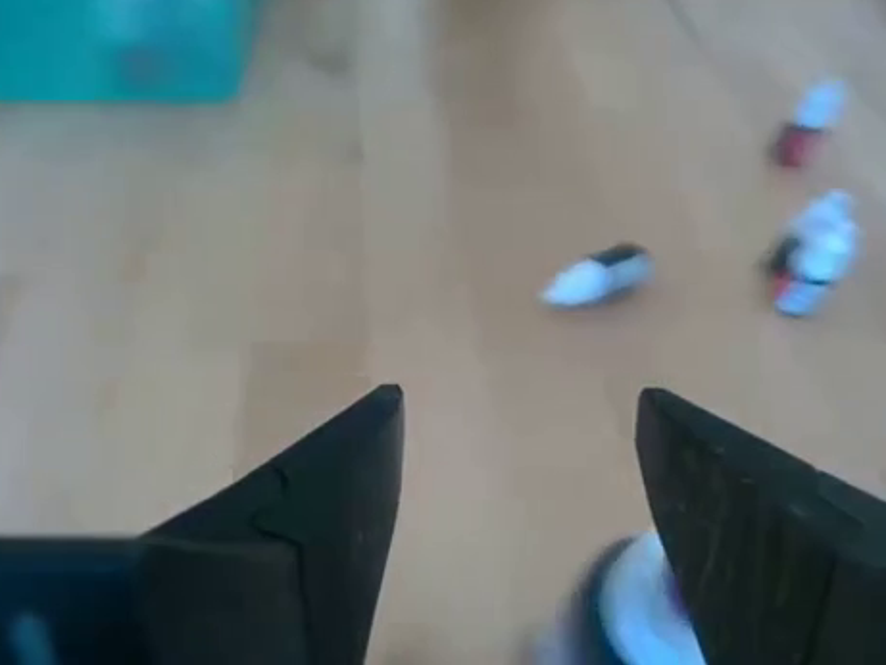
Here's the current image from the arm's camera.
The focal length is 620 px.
length estimate for the small bottle seen at (819,262): 4.7 centimeters
true width of the small bottle seen at (819,262): 2.1 centimeters
